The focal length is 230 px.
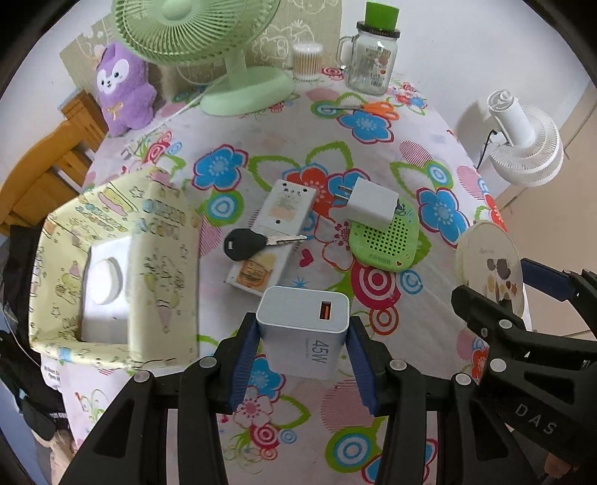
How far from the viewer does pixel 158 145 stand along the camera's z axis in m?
0.291

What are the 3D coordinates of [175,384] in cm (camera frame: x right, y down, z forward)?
(-4.5, 4.5, 6.5)

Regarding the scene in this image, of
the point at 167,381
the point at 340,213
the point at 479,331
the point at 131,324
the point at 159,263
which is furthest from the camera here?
the point at 340,213

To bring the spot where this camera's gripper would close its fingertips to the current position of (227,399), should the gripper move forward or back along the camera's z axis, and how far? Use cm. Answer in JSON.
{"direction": "back", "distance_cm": 7.0}

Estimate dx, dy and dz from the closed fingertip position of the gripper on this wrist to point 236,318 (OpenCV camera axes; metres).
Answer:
(-0.060, 0.020, 0.075)

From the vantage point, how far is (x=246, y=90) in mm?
302

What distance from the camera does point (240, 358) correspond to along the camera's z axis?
0.261 feet

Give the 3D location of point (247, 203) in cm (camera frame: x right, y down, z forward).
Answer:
(-6.0, -6.3, 24.6)

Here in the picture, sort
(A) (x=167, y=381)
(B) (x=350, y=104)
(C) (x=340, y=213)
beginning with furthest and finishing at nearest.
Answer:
1. (B) (x=350, y=104)
2. (C) (x=340, y=213)
3. (A) (x=167, y=381)

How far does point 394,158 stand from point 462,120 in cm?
58.3

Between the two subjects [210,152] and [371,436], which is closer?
[371,436]

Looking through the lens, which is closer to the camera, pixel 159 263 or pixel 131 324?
pixel 131 324

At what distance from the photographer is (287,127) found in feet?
0.950

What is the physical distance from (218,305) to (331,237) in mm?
132

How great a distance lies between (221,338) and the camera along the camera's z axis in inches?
7.85

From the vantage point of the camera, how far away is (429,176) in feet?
0.854

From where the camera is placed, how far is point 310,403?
7.05 inches

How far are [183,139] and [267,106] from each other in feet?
0.478

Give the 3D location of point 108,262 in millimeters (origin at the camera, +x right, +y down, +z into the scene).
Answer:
(-226, 2, 200)

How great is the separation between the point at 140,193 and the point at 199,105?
28.7 cm

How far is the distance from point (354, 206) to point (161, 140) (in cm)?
33.8

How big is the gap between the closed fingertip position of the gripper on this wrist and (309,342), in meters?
0.022

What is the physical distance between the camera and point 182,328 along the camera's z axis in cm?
16.6

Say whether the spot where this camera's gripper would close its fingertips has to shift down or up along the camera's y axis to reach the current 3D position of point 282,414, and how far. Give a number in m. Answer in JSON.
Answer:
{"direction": "down", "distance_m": 0.106}

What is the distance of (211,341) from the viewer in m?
0.198

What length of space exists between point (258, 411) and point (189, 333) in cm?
9.5

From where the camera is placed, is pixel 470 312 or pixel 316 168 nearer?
pixel 470 312
